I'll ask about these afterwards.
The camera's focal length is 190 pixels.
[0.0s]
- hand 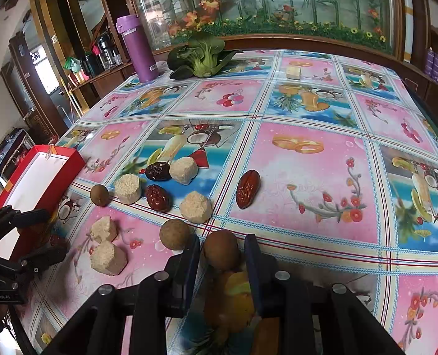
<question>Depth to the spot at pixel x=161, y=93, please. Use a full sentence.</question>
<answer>The camera is separated from the spot at pixel x=161, y=93 by 35.4 cm.</answer>
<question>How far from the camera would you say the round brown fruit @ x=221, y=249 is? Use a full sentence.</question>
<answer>From the lens, the round brown fruit @ x=221, y=249 is about 10.6 cm away.</answer>
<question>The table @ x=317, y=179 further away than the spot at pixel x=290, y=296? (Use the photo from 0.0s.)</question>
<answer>Yes.</answer>
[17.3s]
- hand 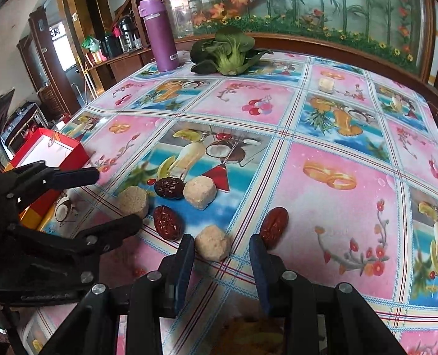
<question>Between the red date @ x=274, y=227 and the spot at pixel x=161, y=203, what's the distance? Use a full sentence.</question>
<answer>The spot at pixel x=161, y=203 lies at a distance from the red date @ x=274, y=227 of about 9.3 cm.</answer>
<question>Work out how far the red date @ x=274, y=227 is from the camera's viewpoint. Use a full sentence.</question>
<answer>In camera coordinates, the red date @ x=274, y=227 has a depth of 11.7 cm.</answer>
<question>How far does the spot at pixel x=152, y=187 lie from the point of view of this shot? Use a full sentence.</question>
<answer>The distance from the camera to the spot at pixel x=152, y=187 comes out to 17.1 cm.</answer>
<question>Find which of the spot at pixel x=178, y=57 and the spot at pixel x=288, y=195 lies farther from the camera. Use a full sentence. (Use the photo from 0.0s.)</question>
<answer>Of the spot at pixel x=178, y=57 and the spot at pixel x=288, y=195, the more remote from the camera is the spot at pixel x=178, y=57.</answer>
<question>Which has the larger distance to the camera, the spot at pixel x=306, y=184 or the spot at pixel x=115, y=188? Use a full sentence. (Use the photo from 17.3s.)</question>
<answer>In terms of distance to the camera, between the spot at pixel x=306, y=184 and the spot at pixel x=115, y=188 the larger belongs to the spot at pixel x=115, y=188.</answer>
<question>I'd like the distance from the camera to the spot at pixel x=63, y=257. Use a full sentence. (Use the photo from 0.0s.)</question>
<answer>The spot at pixel x=63, y=257 is at a depth of 12.5 cm.</answer>
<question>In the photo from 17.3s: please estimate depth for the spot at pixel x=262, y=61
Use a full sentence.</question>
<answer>The distance between the lens and the spot at pixel x=262, y=61 is 37.9 cm.</answer>
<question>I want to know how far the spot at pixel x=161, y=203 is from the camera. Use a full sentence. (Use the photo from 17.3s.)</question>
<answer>Measured from the camera, the spot at pixel x=161, y=203 is 15.5 cm away.</answer>
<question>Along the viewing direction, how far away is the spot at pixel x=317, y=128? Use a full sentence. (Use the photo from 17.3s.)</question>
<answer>Looking through the camera, the spot at pixel x=317, y=128 is about 19.8 cm away.</answer>
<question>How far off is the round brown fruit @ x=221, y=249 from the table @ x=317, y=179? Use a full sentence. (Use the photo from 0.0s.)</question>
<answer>In the real scene, the table @ x=317, y=179 and the round brown fruit @ x=221, y=249 are separated by 10.2 cm, point to point.</answer>
